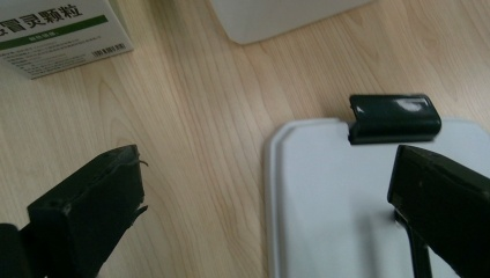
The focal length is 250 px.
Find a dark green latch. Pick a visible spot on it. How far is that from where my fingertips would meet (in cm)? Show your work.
Where the fingertips would meet: at (264, 153), depth: about 11.2 cm
Dark green latch: at (395, 117), depth: about 18.2 cm
Ahead = object depth - fingertip depth = 18.2 - 11.2 = 7.0 cm
Right of the fingertips: about 10.1 cm
Down from the fingertips: about -2.2 cm
Total distance = sqrt(ahead^2 + right^2 + down^2) = sqrt(7.0^2 + 10.1^2 + (-2.2)^2) = 12.5 cm
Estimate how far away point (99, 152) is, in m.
0.180
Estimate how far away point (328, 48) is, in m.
0.216
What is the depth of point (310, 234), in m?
0.192
